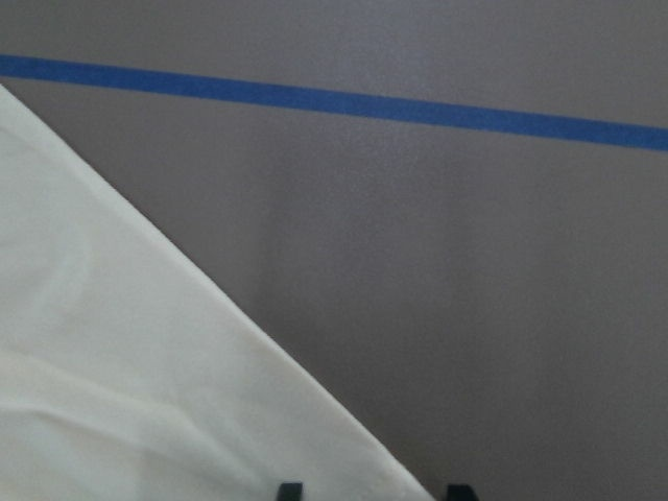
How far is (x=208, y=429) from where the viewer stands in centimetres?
15.7

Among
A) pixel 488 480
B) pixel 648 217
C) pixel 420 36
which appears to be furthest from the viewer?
pixel 420 36

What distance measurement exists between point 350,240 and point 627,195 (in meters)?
0.107

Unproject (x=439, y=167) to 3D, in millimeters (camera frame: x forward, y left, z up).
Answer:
(186, -40, 31)

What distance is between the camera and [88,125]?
190mm

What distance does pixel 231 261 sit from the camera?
17.5 centimetres

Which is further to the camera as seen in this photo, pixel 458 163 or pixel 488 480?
pixel 458 163

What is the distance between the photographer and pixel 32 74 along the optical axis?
0.645 feet

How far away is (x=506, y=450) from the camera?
6.21 inches

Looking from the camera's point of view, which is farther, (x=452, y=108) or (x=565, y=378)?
(x=452, y=108)

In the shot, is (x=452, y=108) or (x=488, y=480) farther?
(x=452, y=108)

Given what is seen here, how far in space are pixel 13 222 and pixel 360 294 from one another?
130 millimetres

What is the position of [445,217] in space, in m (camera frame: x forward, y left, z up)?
(0.180, -0.041, 0.012)

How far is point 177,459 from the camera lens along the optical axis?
155 mm

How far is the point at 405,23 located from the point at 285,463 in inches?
6.97

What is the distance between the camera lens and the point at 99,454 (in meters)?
0.154

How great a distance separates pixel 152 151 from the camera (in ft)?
0.613

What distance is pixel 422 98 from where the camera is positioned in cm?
19.4

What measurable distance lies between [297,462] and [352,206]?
0.090m

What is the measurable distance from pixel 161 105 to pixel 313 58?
0.064 m

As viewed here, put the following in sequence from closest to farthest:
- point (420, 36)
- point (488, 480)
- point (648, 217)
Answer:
point (488, 480) < point (648, 217) < point (420, 36)

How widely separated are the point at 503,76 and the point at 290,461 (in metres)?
0.167

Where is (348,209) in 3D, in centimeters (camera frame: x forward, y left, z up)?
(18.1, -0.5, 1.5)
